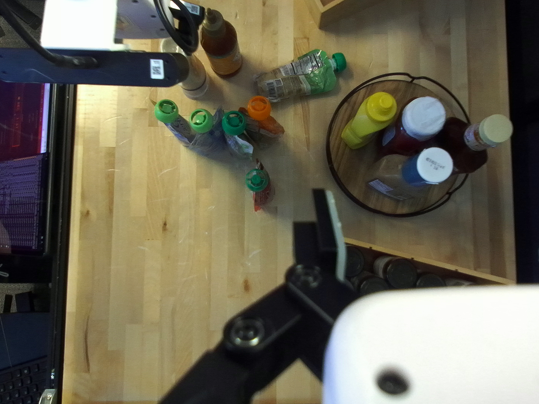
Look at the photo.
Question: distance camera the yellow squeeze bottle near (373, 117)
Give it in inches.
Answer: approximately 20.7 in

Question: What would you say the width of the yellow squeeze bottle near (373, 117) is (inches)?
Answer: approximately 1.6 in

